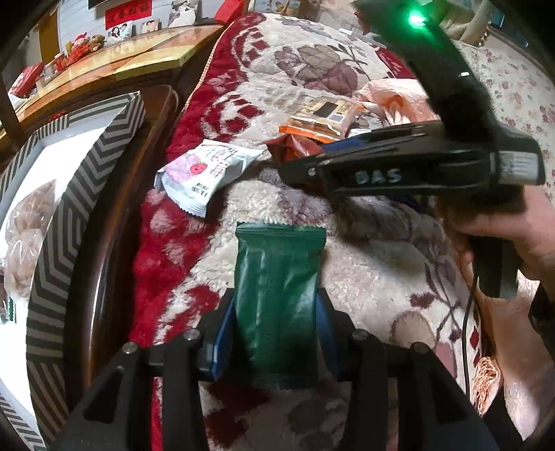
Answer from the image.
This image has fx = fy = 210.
Query: What's the camera depth reading for the surface at (367, 304)? Roughly is fine. Tell me briefly.
Result: I'd estimate 133 mm.
Query: Give a pixel on a dark green snack packet, and its distance along the optical axis in mm.
Result: (279, 271), 112 mm
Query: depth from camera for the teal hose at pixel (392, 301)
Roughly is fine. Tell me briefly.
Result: I don't see a teal hose.
